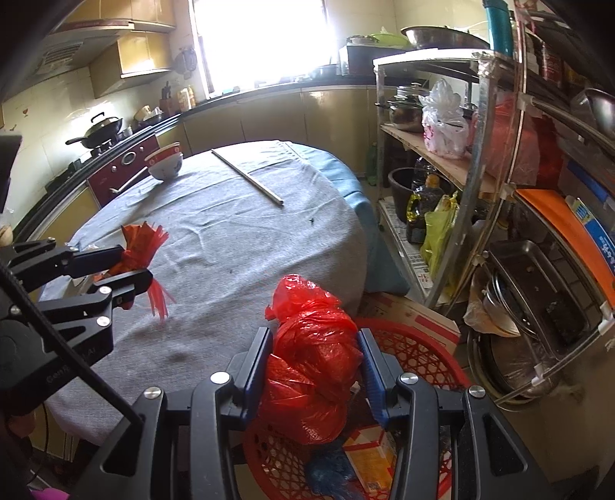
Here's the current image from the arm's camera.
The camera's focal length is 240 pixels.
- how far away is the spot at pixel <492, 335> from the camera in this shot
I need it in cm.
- About 51.2 cm
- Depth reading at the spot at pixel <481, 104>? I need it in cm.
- About 26.1 cm
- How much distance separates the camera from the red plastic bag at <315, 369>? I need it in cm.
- About 9.2 cm
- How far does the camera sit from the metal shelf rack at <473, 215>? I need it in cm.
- About 44.9 cm
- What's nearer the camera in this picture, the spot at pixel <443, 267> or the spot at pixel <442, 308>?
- The spot at pixel <443, 267>
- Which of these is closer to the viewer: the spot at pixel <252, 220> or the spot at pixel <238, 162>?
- The spot at pixel <252, 220>
